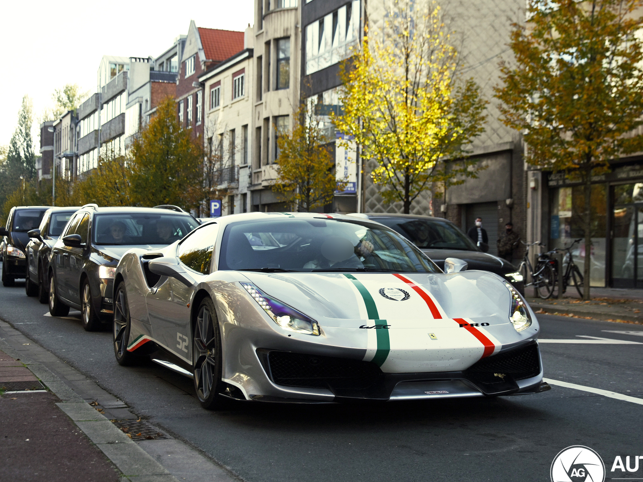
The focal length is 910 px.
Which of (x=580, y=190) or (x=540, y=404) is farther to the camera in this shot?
(x=580, y=190)

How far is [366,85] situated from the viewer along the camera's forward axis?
2565 cm

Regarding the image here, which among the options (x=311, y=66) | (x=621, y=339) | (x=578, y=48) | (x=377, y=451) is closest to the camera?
(x=377, y=451)

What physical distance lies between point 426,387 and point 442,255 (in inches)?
317

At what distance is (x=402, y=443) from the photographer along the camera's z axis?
511 centimetres

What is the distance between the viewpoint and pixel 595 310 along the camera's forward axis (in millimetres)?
15746

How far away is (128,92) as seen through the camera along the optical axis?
79224 mm

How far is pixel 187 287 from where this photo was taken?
21.6 ft

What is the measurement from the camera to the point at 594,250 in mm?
24362

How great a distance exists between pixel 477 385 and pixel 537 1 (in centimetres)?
1513

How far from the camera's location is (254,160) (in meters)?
47.5

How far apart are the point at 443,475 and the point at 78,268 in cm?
842

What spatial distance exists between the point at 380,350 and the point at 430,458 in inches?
28.3

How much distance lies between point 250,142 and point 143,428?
4310 centimetres

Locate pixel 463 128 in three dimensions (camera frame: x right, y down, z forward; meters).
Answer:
(3.97, -3.15, 25.40)

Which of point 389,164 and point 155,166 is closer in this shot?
point 389,164

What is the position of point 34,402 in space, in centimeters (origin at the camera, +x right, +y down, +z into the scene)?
(-186, 105, 599)

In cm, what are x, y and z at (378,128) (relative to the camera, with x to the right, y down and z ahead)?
(158, -314, 2537)

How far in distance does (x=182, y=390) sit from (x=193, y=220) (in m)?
6.05

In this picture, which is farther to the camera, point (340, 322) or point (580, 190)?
point (580, 190)

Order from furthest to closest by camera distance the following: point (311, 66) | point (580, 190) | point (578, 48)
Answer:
point (311, 66) > point (580, 190) > point (578, 48)

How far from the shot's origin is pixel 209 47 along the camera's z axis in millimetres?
60403

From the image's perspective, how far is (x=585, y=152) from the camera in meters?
17.7
